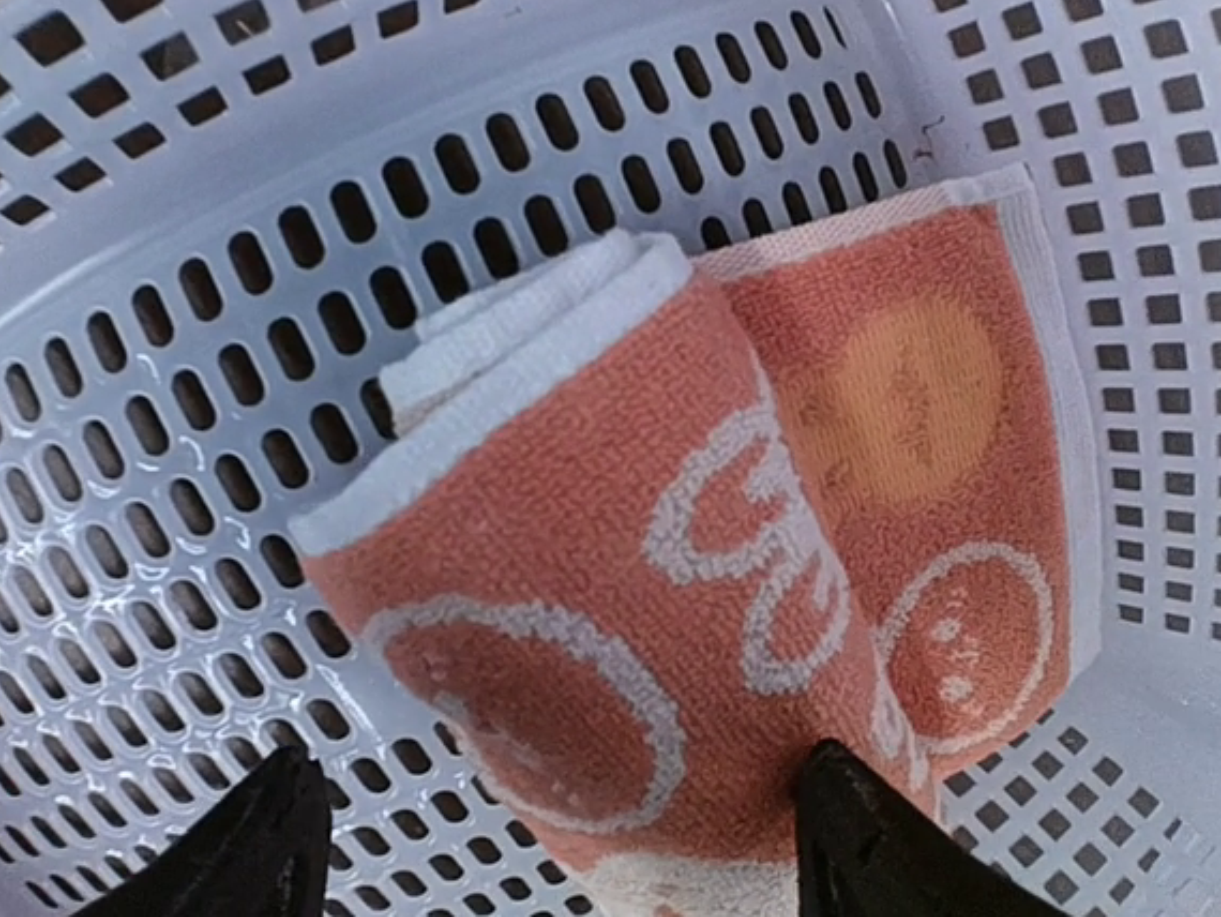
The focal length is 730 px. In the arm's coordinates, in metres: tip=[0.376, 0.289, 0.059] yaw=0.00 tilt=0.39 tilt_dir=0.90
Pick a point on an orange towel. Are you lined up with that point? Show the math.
Orange towel: pixel (692, 525)
Where the gripper would land: (558, 783)
Gap right in the picture ≈ 0.018 m
Gap up in the picture ≈ 0.038 m
Picture right, in the arm's axes = (cos(yaw), sin(yaw)) = (cos(0.00), sin(0.00)) = (1.000, 0.000)
Picture up, in the arm's axes = (-sin(yaw), cos(yaw)) = (0.000, 1.000)
Move = gap right × picture right + gap up × picture up = 0.018 × (1.000, 0.000) + 0.038 × (0.000, 1.000) = (0.018, 0.038) m
New position = tip + move = (0.376, 0.289) + (0.018, 0.038) = (0.394, 0.327) m
Length of the move = √(0.018² + 0.038²) = 0.042 m
Lined up (within 0.02 m)? 0.042 ≥ 0.02, so no
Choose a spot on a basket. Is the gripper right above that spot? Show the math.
Basket: pixel (187, 140)
Where the gripper would land: (558, 783)
Gap right in the picture ≈ -0.049 m
Gap up in the picture ≈ 0.093 m
Picture right, in the arm's axes = (cos(yaw), sin(yaw)) = (cos(0.00), sin(0.00)) = (1.000, 0.000)
Picture up, in the arm's axes = (-sin(yaw), cos(yaw)) = (0.000, 1.000)
Move = gap right × picture right + gap up × picture up = -0.049 × (1.000, 0.000) + 0.093 × (0.000, 1.000) = (-0.049, 0.093) m
New position = tip + move = (0.376, 0.289) + (-0.049, 0.093) = (0.327, 0.382) m
Length of the move = √((-0.049)² + 0.093²) = 0.105 m
Lined up (within 0.02 m)? 0.105 ≥ 0.02, so no
